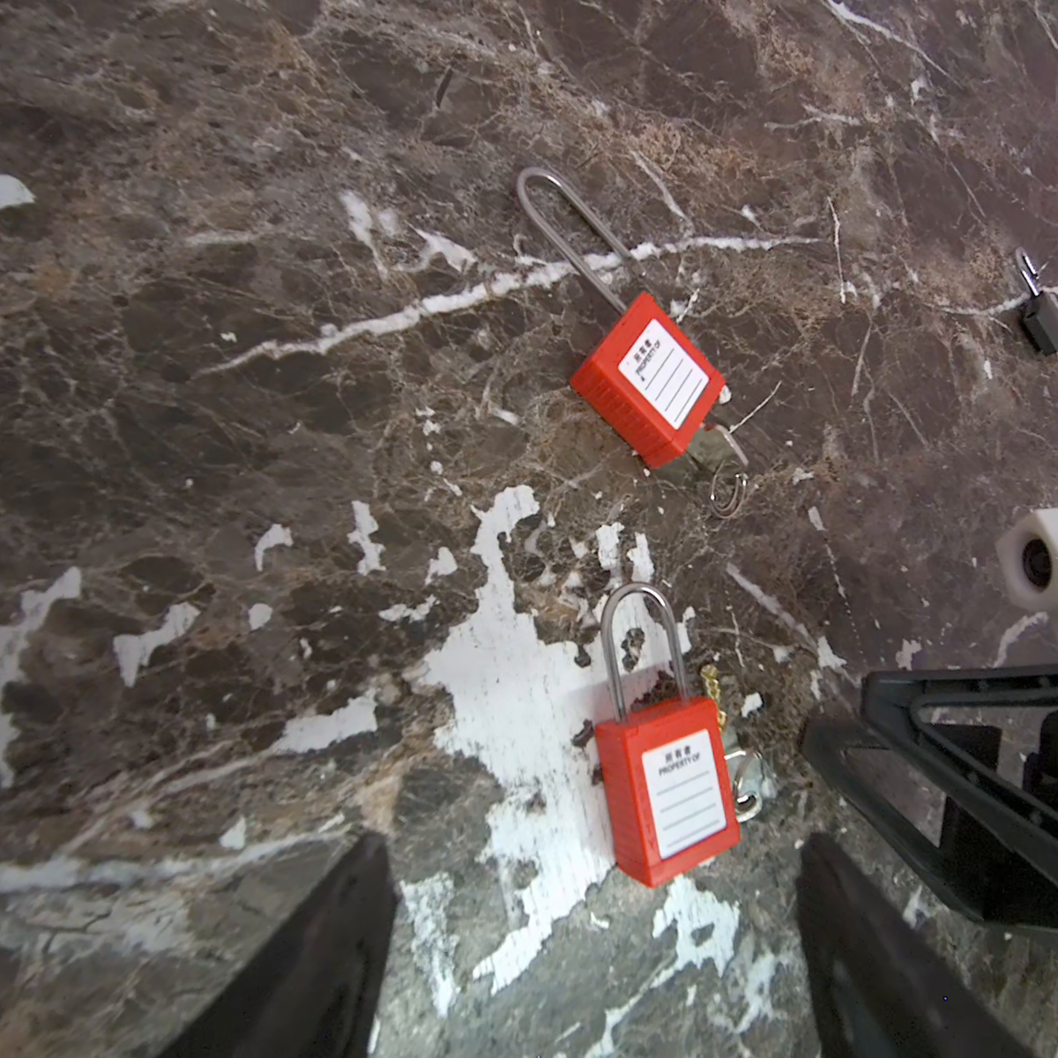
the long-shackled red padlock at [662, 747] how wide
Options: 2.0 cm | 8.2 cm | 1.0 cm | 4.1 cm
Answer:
4.1 cm
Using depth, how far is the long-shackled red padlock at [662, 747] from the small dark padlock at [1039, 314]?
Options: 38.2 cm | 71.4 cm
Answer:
38.2 cm
